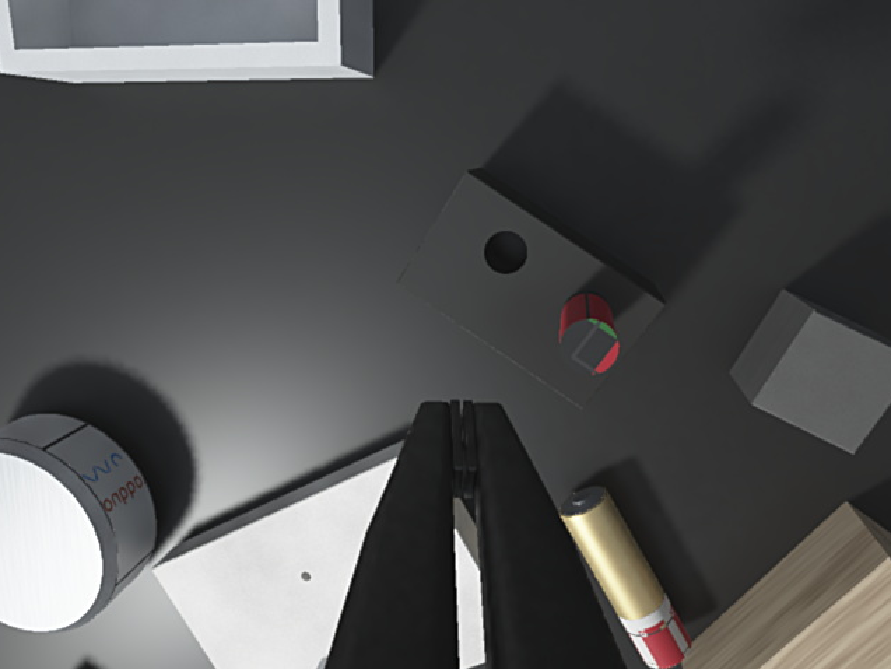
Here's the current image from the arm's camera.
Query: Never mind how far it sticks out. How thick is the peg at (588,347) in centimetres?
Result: 1.4
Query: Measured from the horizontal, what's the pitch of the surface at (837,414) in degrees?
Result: 0
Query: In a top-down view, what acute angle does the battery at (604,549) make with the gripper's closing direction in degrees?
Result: 58
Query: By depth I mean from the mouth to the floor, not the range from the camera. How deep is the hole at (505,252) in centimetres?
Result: 2.1
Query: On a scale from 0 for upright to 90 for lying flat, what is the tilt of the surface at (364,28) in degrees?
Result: 0
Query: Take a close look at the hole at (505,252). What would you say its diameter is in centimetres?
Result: 1.3
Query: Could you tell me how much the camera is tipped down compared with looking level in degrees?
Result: 72
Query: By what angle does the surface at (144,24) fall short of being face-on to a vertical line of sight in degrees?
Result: 0
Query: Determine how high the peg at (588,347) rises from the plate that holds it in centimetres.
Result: 3.6
